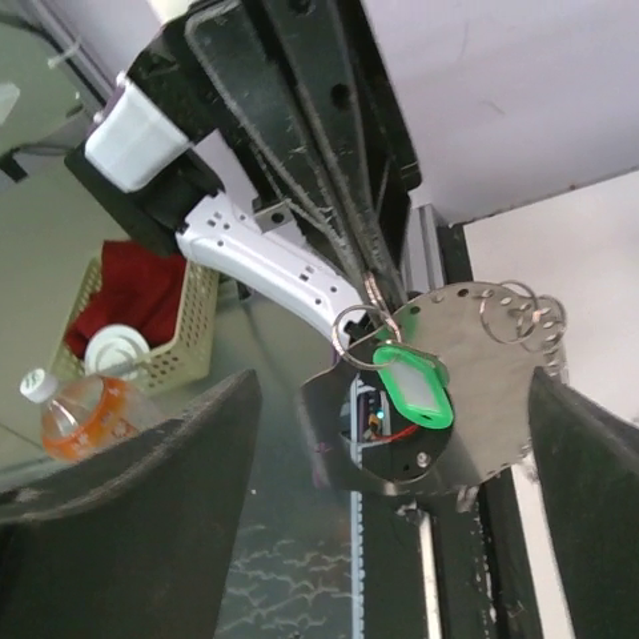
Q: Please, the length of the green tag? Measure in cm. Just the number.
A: 3.2
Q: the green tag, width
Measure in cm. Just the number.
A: 2.0
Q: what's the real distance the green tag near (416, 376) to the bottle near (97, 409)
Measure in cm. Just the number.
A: 51.2
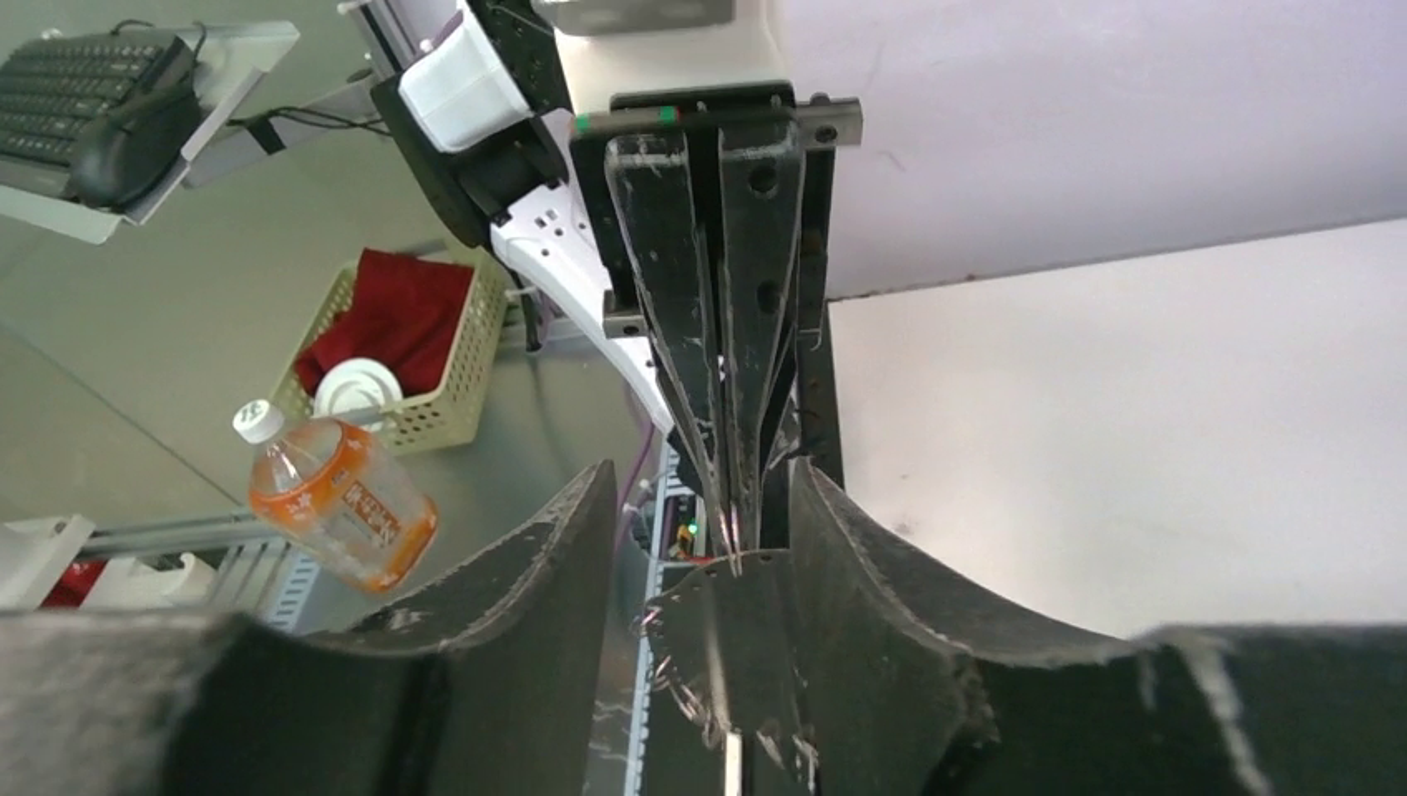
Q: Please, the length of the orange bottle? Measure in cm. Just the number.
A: 19.5
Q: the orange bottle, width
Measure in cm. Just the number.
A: 9.9
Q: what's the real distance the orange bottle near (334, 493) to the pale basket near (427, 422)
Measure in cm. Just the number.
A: 16.4
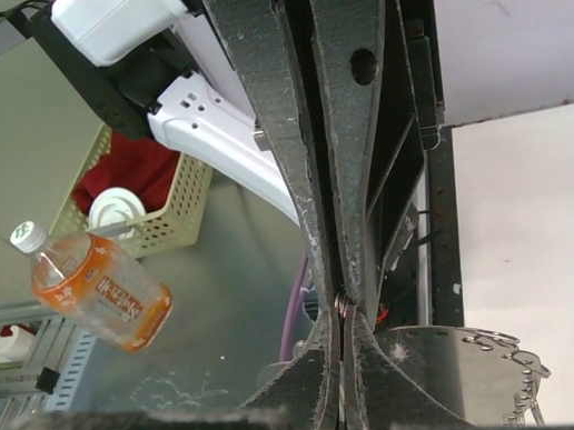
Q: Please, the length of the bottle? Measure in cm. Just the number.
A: 19.6
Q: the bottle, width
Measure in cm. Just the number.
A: 9.6
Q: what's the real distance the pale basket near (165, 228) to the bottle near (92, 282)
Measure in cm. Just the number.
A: 16.1
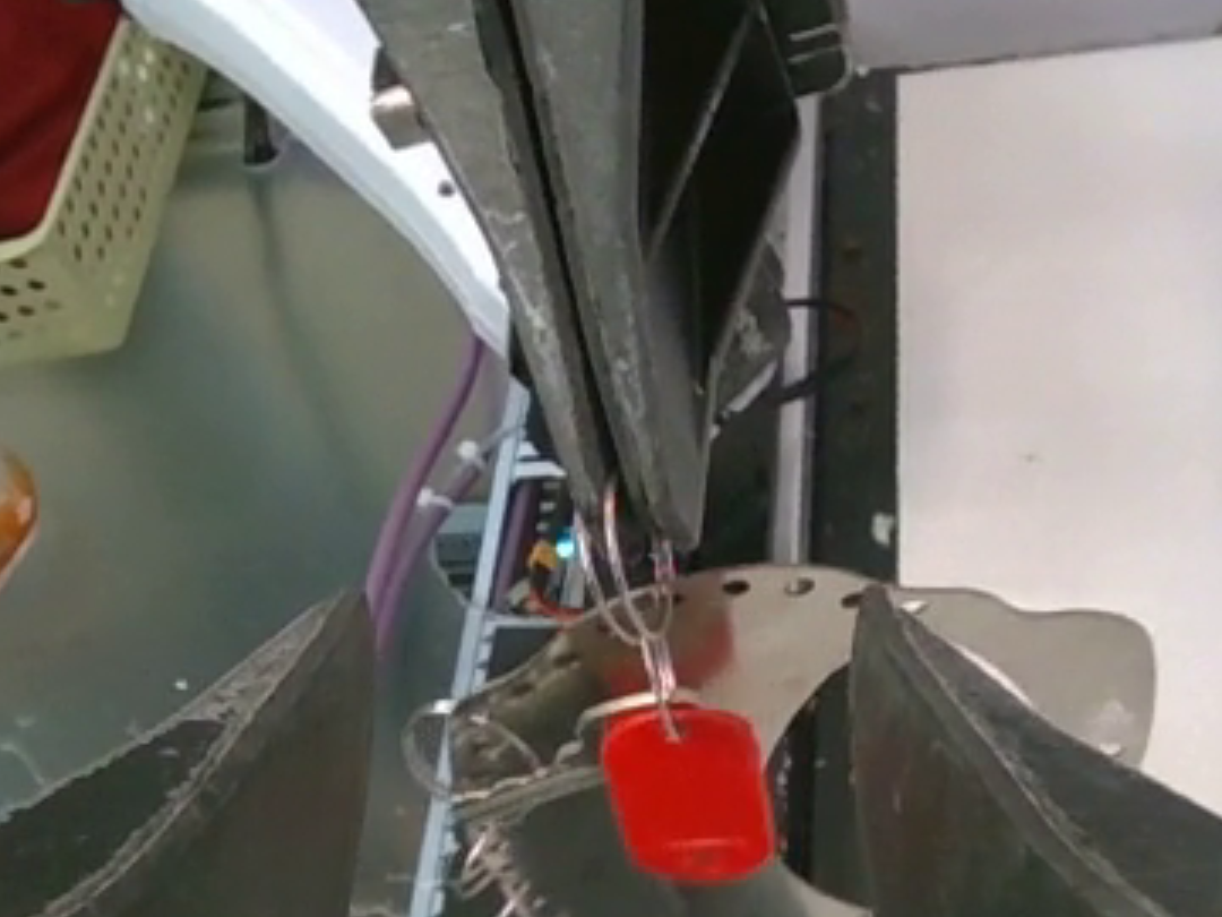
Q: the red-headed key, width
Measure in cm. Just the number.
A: 2.1
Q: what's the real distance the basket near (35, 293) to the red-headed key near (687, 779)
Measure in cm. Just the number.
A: 57.3
